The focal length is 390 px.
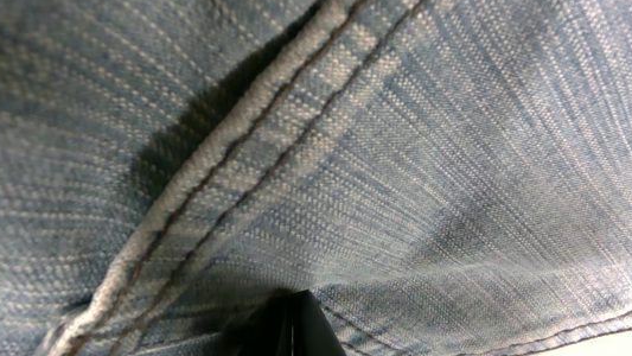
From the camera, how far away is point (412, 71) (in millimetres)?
72

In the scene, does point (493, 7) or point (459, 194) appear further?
point (459, 194)

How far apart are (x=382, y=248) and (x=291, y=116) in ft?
0.138

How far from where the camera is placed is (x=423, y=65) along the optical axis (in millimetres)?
73

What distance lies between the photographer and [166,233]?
6.9cm

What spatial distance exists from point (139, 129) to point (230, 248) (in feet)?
0.095

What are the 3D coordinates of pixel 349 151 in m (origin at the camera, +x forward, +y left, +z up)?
(0.075, -0.006, 0.005)

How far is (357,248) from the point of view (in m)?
0.089

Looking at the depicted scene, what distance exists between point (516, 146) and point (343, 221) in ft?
0.144

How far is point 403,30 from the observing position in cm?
6.7

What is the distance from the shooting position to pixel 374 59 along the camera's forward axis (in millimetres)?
68

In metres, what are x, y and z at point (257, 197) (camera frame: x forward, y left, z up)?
(0.072, 0.011, -0.004)

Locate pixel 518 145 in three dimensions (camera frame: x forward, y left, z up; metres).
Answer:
(0.090, -0.046, 0.008)

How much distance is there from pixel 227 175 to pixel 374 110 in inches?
1.17

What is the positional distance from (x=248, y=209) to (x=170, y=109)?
2.3cm

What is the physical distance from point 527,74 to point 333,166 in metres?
0.045

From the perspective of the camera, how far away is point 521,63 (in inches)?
3.13

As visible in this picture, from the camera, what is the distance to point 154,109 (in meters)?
0.061

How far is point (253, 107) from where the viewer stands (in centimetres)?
6.4

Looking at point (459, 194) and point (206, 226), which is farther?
point (459, 194)
